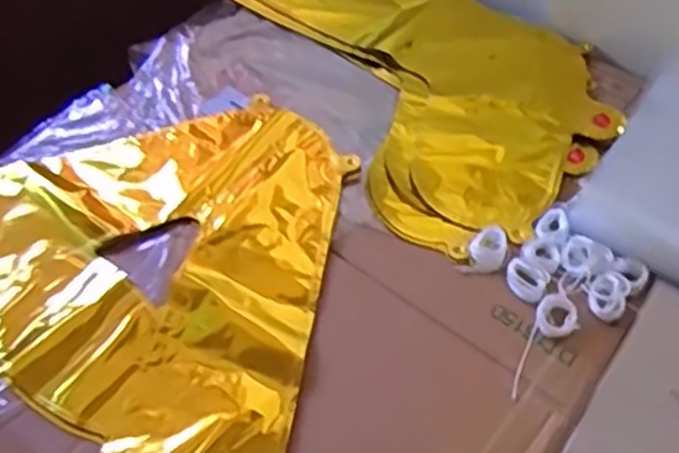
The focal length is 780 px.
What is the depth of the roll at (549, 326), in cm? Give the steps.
Edges: (578, 312), (510, 390)
Physical size ≈ 6.8 cm
Size in pixels = sqrt((578 - 510)^2 + (390 - 312)^2) = 103 px
Distance from the camera = focal length * physical size / size in pixels = 780 * 6.8 / 103 = 51.5 cm
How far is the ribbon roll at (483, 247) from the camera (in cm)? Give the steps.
Edges: (486, 227), (486, 274)
Physical size ≈ 3.4 cm
Size in pixels = 274 - 227 = 47 px
Distance from the camera = focal length * physical size / size in pixels = 780 * 3.4 / 47 = 56.4 cm
